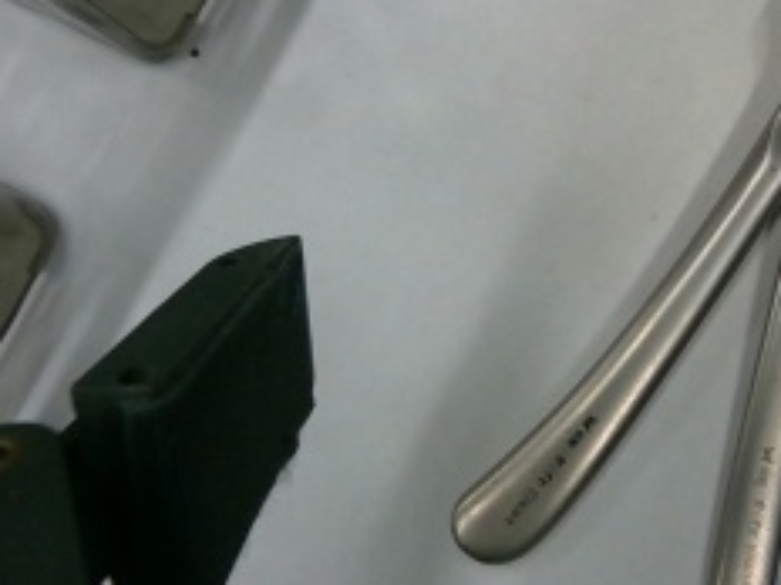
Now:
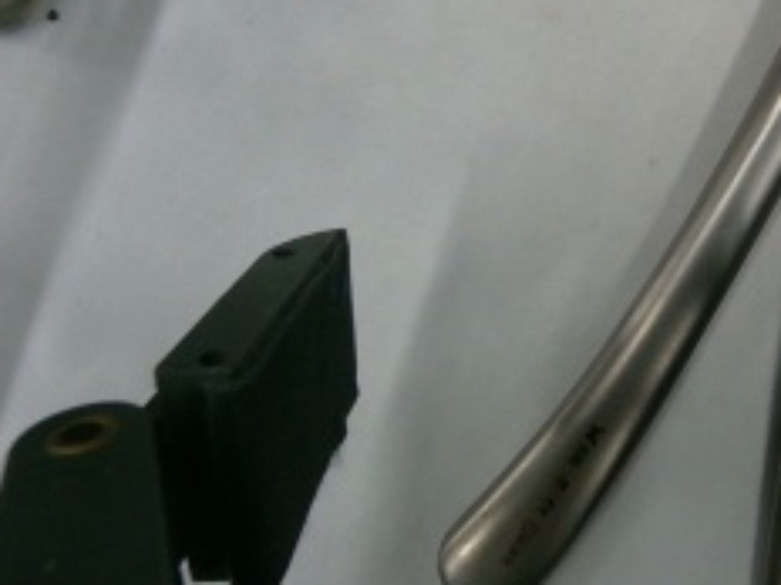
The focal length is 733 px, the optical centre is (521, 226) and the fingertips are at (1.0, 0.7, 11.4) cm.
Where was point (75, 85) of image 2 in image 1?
[204, 108]
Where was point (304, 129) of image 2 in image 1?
[382, 162]
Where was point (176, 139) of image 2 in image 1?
[279, 159]
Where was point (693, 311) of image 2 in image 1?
[676, 334]
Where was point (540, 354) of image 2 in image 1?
[551, 357]
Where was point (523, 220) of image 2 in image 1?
[548, 251]
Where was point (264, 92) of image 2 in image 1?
[354, 130]
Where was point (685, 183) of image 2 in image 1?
[675, 235]
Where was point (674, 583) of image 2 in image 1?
[643, 555]
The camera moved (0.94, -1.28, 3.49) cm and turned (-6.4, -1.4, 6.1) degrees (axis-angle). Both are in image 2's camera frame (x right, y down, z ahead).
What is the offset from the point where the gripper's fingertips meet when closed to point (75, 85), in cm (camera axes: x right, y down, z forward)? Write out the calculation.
Match in image 1: (204, 108)
Lens distortion: small
Without the rotation = (204, 108) rotated by (6.4, 1.4, -6.1) degrees = (203, 58)
Disparity in x = 203 - 75 = 128 px
Pixels from centre = 203 - 521 = -318 px
Depth = (focal length * move right - pixels from centre * move ahead) / disparity = (733 * 0.94 - (-318) * 3.49) / 128 = (689.02 - (-1109.82)) / 128 = 1798.84 / 128 = 14.1 cm
Right of the camera = (x - centre x) * depth / focal length = (75 - 521) * 14.1 / 733 = -8.6 cm
Down from the camera = (y - centre y) * depth / focal length = (85 - 226) * 14.1 / 733 = -2.7 cm
From the fingertips = (right, down, depth) - fingertips = (-8.6, -2.7, 14.1) - (1.0, 0.7, 11.4) = (-9.6, -3.4, 2.7) cm
Is that point where the fingertips would close? no
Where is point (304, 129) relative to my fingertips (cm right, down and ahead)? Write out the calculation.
Match in image 1: (382, 162)
Lens distortion: small
Without the rotation = (382, 162) rotated by (6.4, 1.4, -6.1) degrees = (388, 93)
Disparity in x = 388 - 304 = 84 px
Pixels from centre = 388 - 521 = -133 px
Depth = (focal length * move right - pixels from centre * move ahead) / disparity = (733 * 0.94 - (-133) * 3.49) / 84 = (689.02 - (-464.17)) / 84 = 1153.19 / 84 = 13.7 cm
Right of the camera = (x - centre x) * depth / focal length = (304 - 521) * 13.7 / 733 = -4.1 cm
Down from the camera = (y - centre y) * depth / focal length = (129 - 226) * 13.7 / 733 = -1.8 cm
From the fingertips = (right, down, depth) - fingertips = (-4.1, -1.8, 13.7) - (1.0, 0.7, 11.4) = (-5.1, -2.5, 2.3) cm
Is that point where the fingertips would close? no
